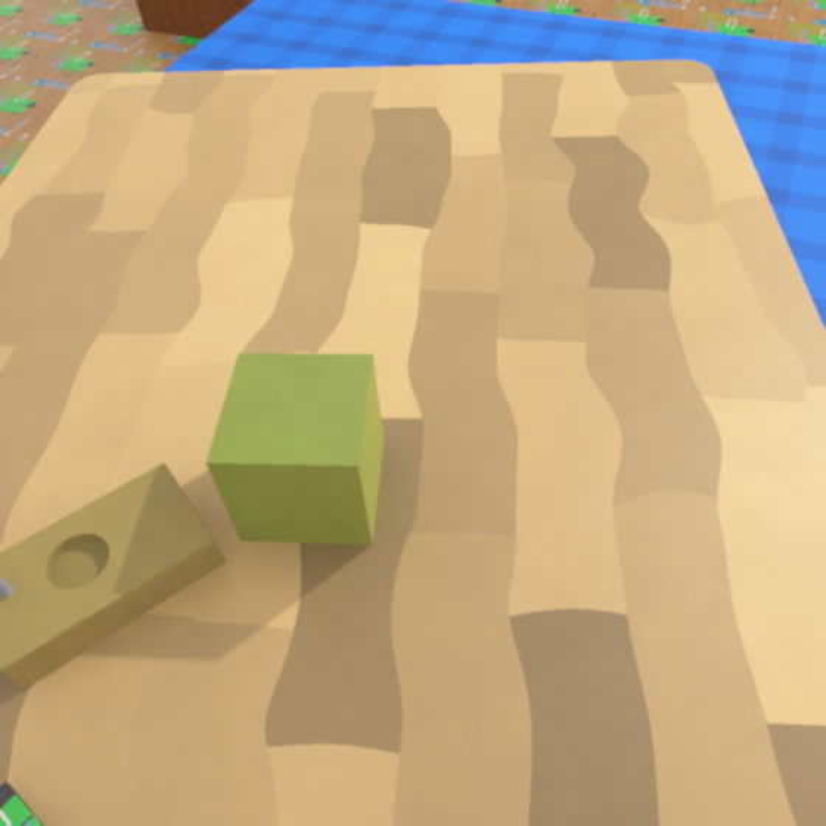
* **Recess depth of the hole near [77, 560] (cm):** 0.5 cm
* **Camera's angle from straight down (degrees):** 40 degrees
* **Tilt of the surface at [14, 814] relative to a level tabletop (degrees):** 9 degrees
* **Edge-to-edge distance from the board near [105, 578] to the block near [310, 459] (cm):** 0.8 cm
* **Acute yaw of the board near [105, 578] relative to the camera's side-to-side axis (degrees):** 37 degrees
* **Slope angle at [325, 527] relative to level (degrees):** 90 degrees
